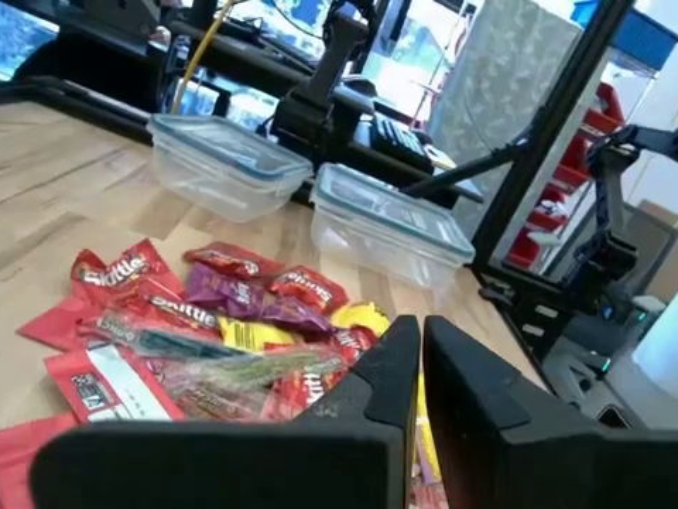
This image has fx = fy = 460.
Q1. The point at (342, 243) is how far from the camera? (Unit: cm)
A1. 60.4

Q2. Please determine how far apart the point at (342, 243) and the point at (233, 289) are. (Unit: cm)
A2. 22.0

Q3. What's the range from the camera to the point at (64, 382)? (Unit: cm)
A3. 27.0

